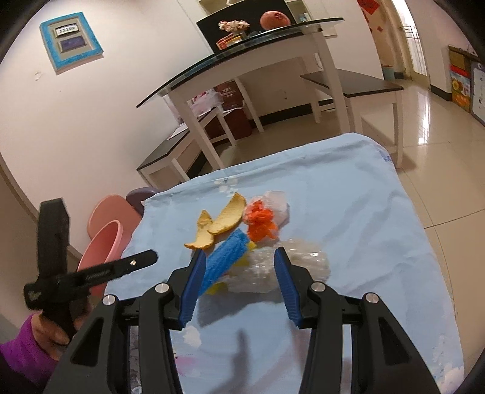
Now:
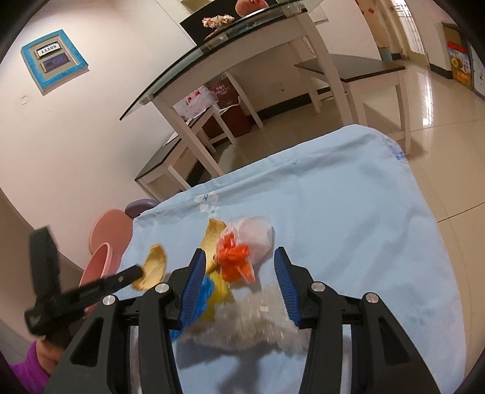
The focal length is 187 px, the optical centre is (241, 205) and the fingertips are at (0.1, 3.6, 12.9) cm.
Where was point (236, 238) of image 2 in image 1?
[264, 203]
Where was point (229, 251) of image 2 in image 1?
[259, 212]
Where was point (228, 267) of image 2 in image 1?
[255, 227]
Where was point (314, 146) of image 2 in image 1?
[320, 146]
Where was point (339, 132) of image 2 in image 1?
[340, 137]
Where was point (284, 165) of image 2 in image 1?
[296, 158]
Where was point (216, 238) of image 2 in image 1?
[239, 210]
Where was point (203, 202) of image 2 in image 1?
[223, 184]
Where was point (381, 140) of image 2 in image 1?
[373, 145]
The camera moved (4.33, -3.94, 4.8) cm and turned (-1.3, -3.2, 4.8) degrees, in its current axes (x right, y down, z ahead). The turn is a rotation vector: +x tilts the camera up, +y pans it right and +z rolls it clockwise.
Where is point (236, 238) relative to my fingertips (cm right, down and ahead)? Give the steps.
Same point in image 1: (264, 203)
Lens distortion: small
Corrected for the turn = (264, 203) rotated by (1.3, 3.2, -4.8) degrees = (274, 196)
Parallax in y = 196 - 238 = -42 px
Pixels from centre = 196 - 205 = -9 px
Depth = (focal length * move down - pixels from centre * move ahead) / parallax = (187 * (-3.94) - (-9) * 4.8) / (-42) = (-736.78 - (-43.2)) / (-42) = -693.58 / (-42) = 16.5 cm
Right of the camera = (x - centre x) * depth / focal length = (236 - 241) * 16.5 / 187 = -0.4 cm
Down from the camera = (y - centre y) * depth / focal length = (238 - 205) * 16.5 / 187 = 2.9 cm
From the fingertips = (right, down, depth) - fingertips = (-0.4, 2.9, 16.5) - (0.1, 3.6, 12.9) = (-0.5, -0.7, 3.6) cm
Would the fingertips close on that exact spot? no
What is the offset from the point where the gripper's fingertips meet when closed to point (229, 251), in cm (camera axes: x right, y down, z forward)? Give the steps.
Same point in image 1: (259, 212)
Lens distortion: small
Corrected for the turn = (259, 212) rotated by (1.3, 3.2, -4.8) degrees = (270, 206)
Parallax in y = 206 - 251 = -45 px
Pixels from centre = 206 - 205 = 1 px
Depth = (focal length * move down - pixels from centre * move ahead) / parallax = (187 * (-3.94) - 1 * 4.8) / (-45) = (-736.78 - 4.8) / (-45) = -741.58 / (-45) = 16.5 cm
Right of the camera = (x - centre x) * depth / focal length = (229 - 241) * 16.5 / 187 = -1.1 cm
Down from the camera = (y - centre y) * depth / focal length = (251 - 205) * 16.5 / 187 = 4.1 cm
From the fingertips = (right, down, depth) - fingertips = (-1.1, 4.1, 16.5) - (0.1, 3.6, 12.9) = (-1.2, 0.5, 3.6) cm
Would the fingertips close on that exact spot? no
